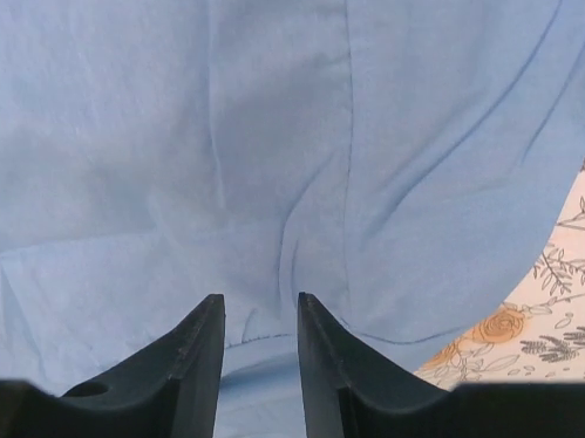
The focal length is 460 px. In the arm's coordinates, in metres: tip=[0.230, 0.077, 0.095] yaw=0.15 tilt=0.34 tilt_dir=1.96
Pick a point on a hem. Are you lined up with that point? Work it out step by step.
Hem: pixel (264, 343)
Spot straight below the gripper: (277, 194)
Error right in the picture ~ -0.007 m
Error up in the picture ~ -0.097 m
Picture right, in the arm's axes = (cos(yaw), sin(yaw)) = (cos(0.15), sin(0.15)) = (0.989, 0.149)
Picture up, in the arm's axes = (-sin(yaw), cos(yaw)) = (-0.149, 0.989)
Move = error right * picture right + error up * picture up = -0.007 * (0.989, 0.149) + (-0.097) * (-0.149, 0.989) = (0.008, -0.097) m
Goal = tip + move = (0.230, 0.077) + (0.008, -0.097) = (0.238, -0.020) m
Length of the move = sqrt(0.008**2 + (-0.097)**2) = 0.097 m
Lined up (within 0.02 m)? 0.097 >= 0.02, so no
